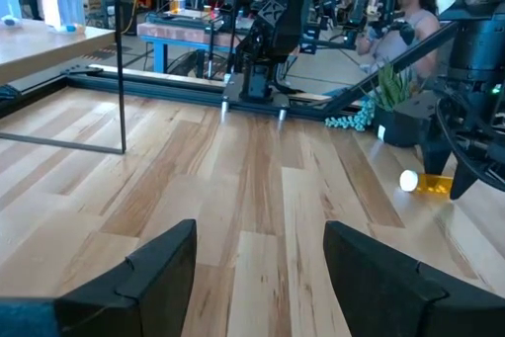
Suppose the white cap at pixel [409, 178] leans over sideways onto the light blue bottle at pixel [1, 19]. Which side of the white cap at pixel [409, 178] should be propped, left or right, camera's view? left
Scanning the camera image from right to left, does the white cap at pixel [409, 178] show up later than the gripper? no
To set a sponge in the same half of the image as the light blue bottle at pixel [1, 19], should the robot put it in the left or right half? left
